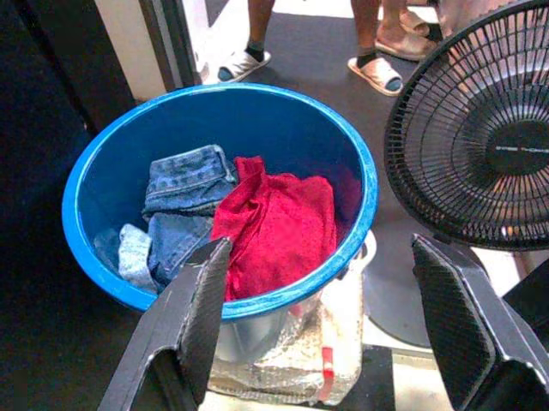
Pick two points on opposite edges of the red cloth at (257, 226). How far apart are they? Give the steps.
Physical size ≈ 15.4 cm
Opposite edges: (213, 230), (334, 221)
Apparent size = √((334 − 213)² + (230 − 221)²) = 121 px
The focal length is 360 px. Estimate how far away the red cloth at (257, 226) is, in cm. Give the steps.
Depth = focal length × physical size ÷ apparent size = 360 × 15.4 ÷ 121 = 45.8 cm
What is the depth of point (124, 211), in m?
0.43
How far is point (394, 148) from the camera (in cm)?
50.4
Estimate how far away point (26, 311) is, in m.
0.33
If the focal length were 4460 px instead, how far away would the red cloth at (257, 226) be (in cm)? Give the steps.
Depth = focal length × physical size ÷ apparent size = 4460 × 15.4 ÷ 121 = 567.6 cm
